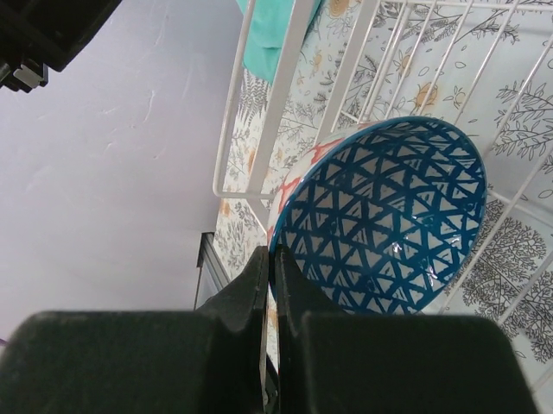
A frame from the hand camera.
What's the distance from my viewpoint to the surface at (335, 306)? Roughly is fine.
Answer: about 82 millimeters
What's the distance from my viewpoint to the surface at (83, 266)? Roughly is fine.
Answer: about 685 millimeters
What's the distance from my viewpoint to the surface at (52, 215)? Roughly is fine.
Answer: about 614 millimeters
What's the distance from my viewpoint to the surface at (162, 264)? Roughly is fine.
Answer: about 763 millimeters
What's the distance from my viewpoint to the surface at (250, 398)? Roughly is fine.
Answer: about 67 millimeters
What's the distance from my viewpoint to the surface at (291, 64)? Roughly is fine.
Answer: about 246 millimeters
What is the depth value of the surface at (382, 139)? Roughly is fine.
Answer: about 172 millimeters
